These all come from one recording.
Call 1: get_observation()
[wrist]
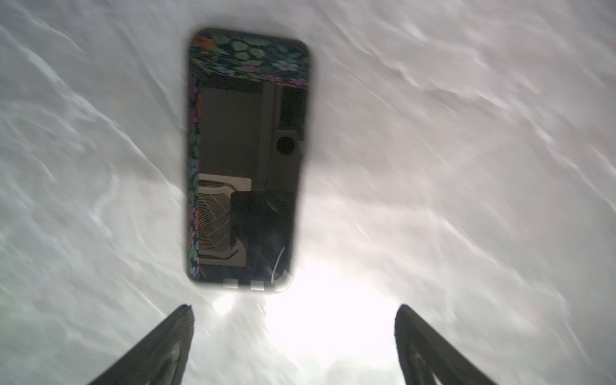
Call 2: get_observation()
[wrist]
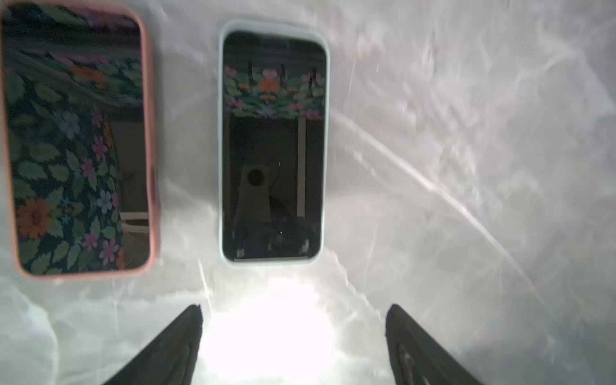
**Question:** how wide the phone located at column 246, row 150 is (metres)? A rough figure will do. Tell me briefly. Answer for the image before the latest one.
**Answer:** 0.08 metres, roughly.

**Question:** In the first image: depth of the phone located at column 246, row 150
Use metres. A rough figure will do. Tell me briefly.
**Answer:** Looks like 0.14 metres.

